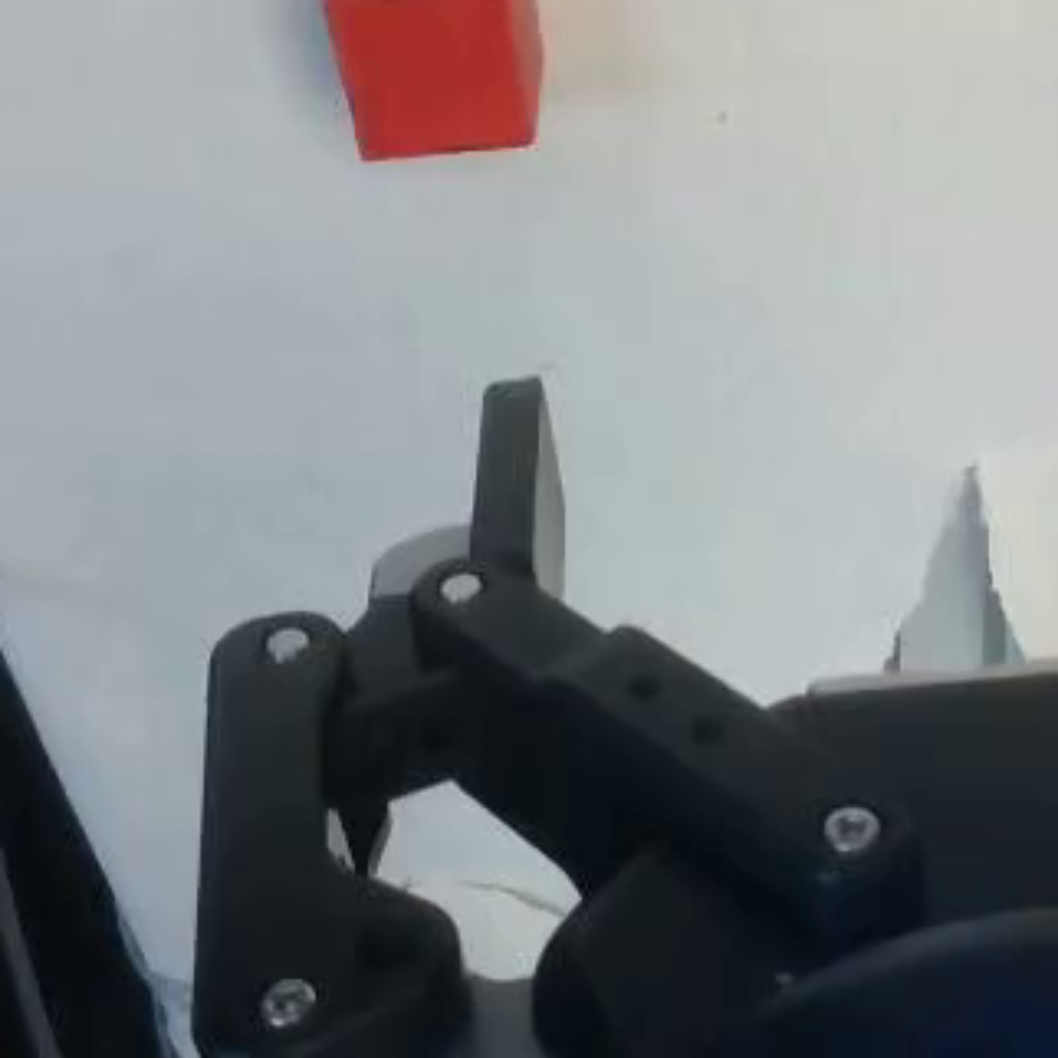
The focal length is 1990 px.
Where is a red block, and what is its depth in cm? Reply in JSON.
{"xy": [432, 1], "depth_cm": 51.9}
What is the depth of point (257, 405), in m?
0.683
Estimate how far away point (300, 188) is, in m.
0.619
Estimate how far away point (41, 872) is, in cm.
129.6
